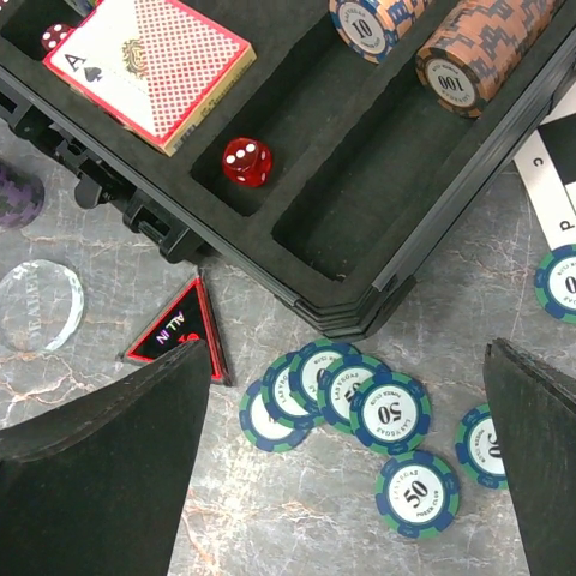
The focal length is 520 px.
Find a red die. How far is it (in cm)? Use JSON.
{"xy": [246, 155], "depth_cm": 24.2}
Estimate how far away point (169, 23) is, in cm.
25.3
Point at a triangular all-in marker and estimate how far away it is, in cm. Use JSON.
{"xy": [186, 321], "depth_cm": 28.6}
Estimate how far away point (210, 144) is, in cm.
24.1
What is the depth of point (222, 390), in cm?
28.1
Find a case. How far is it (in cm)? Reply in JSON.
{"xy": [387, 162], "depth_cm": 24.9}
